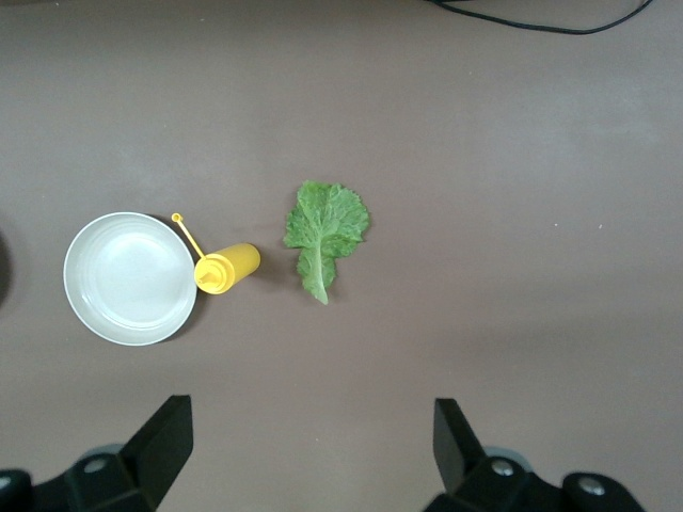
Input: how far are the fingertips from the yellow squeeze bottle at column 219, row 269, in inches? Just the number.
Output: 13.0
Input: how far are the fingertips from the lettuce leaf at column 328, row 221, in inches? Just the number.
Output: 17.2
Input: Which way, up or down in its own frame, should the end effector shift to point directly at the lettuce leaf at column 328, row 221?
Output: up
